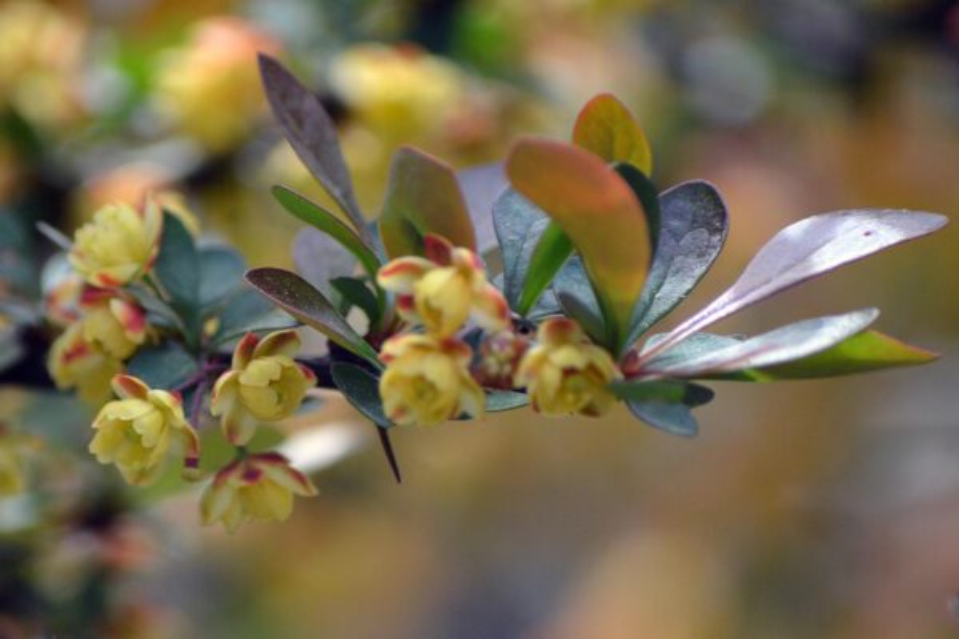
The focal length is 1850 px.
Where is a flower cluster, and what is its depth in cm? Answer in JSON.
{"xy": [183, 329], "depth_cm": 16.5}
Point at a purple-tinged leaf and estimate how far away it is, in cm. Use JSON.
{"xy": [809, 257], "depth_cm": 14.3}
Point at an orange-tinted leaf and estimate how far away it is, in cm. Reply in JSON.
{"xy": [588, 219], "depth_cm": 13.7}
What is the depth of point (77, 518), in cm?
22.6
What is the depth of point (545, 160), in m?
0.132
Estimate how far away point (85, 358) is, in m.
0.163
